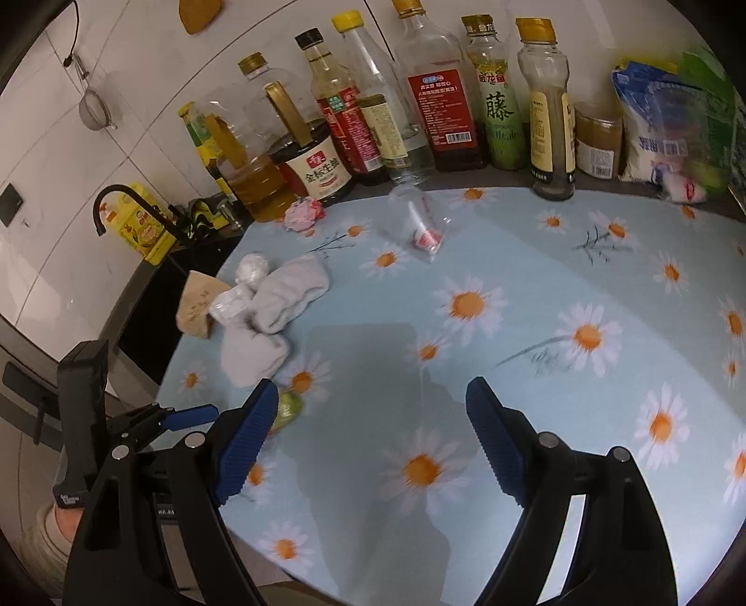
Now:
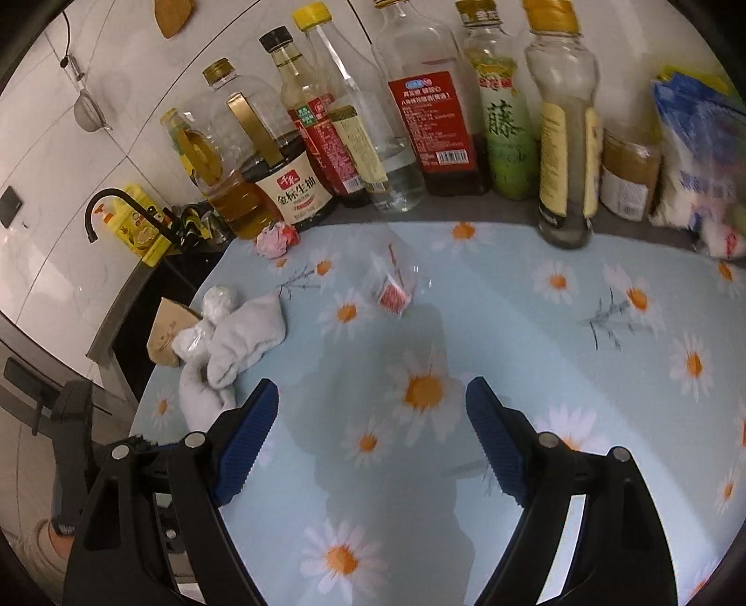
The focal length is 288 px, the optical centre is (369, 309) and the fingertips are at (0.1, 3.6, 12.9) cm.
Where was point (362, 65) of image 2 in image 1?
[387, 63]
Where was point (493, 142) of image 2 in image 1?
[491, 124]
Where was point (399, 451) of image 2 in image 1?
[456, 352]
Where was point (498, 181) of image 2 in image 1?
[496, 155]
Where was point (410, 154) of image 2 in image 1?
[423, 138]
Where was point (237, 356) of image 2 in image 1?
[288, 302]
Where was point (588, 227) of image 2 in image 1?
[571, 182]
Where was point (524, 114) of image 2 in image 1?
[514, 102]
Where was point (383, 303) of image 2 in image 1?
[422, 243]
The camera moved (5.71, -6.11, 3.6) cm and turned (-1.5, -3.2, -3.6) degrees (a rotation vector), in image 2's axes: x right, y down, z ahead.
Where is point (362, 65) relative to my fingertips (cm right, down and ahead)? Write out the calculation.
Same point in image 1: (387, 63)
Lens distortion: too large to triangulate
Depth by eye ≈ 18.6 cm
Right of the camera ≈ -0.7 cm
Down from the camera ≈ -21.7 cm
From the fingertips = (right, down, depth) - fingertips = (-0.7, -21.7, 18.6) - (0.1, 3.6, 12.9) = (-0.8, -25.3, 5.7) cm
Between the fingers? no
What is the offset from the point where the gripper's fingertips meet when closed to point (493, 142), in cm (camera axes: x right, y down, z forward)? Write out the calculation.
Same point in image 1: (491, 124)
Lens distortion: too large to triangulate
Depth by eye ≈ 21.6 cm
Right of the camera ≈ 11.6 cm
Down from the camera ≈ -15.6 cm
From the fingertips = (right, down, depth) - fingertips = (11.6, -15.6, 21.6) - (0.1, 3.6, 12.9) = (11.5, -19.2, 8.7) cm
Between the fingers? no
